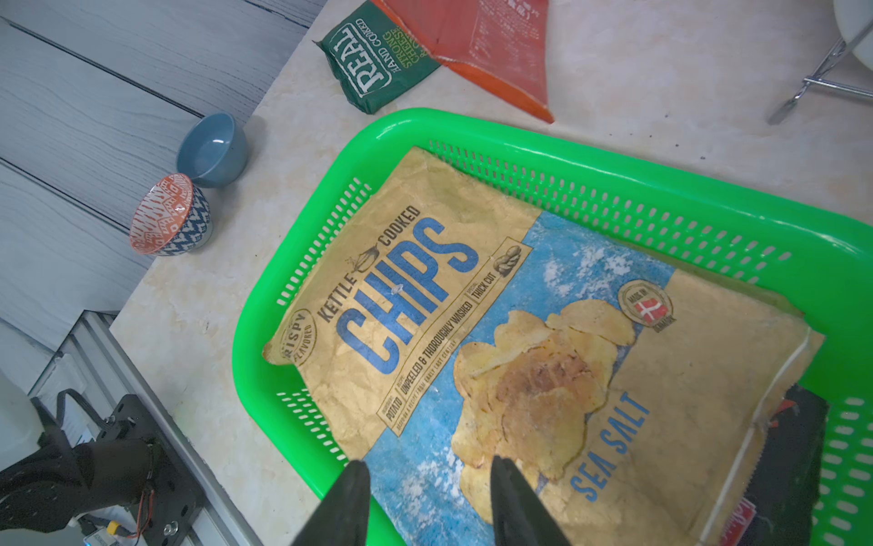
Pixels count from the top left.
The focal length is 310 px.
Q: The brown kettle chips bag at <477, 332> stays put; to reach it, must the orange bag at <504, 58> move farther from the camera or closer to it?
A: Closer.
Q: Which side of the brown kettle chips bag at <477, 332> are the jaws on in the picture, left or right?
A: Left.
Q: Say right or left: where are the gripper jaws relative to the orange bag at <504, 58> in the photo?
A: Left.
